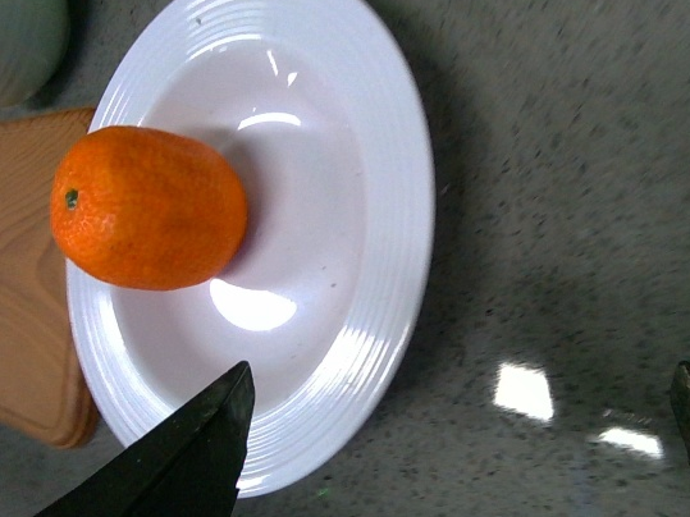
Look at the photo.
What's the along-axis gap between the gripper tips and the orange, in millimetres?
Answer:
103 millimetres
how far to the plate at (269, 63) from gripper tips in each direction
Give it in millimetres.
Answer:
Left: 71 millimetres, up: 33 millimetres, forward: 162 millimetres
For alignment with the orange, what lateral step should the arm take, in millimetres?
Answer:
Left: 108 millimetres
